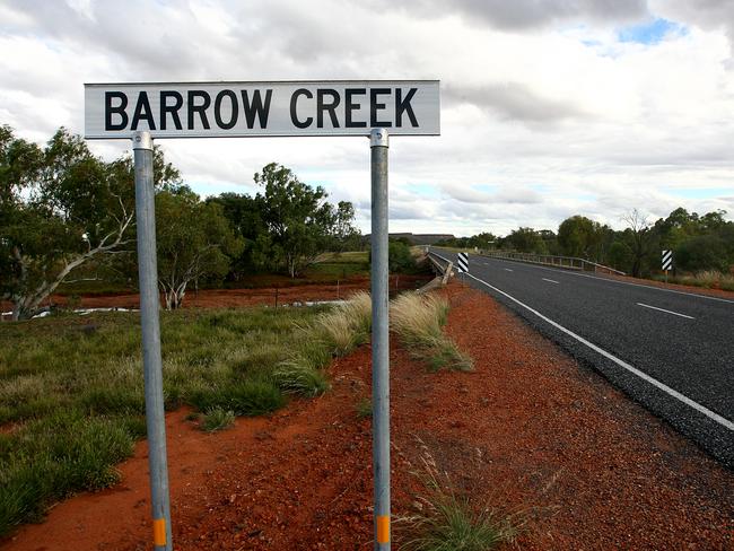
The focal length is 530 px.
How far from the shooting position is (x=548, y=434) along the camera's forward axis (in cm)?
493

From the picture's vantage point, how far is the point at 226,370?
7570 millimetres

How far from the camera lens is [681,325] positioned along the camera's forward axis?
11.3 m

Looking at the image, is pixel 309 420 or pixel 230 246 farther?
pixel 230 246

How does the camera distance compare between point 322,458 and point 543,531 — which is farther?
point 322,458

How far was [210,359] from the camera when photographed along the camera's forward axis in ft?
29.2

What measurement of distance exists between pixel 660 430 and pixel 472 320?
24.7ft

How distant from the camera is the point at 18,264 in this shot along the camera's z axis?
65.4 feet

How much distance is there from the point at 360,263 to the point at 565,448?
60.6m

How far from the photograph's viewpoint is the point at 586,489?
12.5ft

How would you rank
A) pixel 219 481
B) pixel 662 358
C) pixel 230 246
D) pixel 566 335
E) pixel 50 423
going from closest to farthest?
1. pixel 219 481
2. pixel 50 423
3. pixel 662 358
4. pixel 566 335
5. pixel 230 246

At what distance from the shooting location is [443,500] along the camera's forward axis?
3.37m

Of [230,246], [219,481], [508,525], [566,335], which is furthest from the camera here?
[230,246]

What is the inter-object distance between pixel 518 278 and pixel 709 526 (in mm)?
24338

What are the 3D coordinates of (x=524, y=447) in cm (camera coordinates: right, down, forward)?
(137, 150, 462)

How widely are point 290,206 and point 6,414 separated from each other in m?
43.4

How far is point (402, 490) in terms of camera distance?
3.80 metres

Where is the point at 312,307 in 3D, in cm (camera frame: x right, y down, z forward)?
(-179, 105, 1736)

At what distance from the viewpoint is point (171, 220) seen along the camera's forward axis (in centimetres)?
2631

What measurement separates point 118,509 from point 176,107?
3.11 metres

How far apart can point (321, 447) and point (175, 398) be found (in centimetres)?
251

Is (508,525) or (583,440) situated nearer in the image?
(508,525)

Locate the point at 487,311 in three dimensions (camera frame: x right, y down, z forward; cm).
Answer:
(320, 95, 1412)
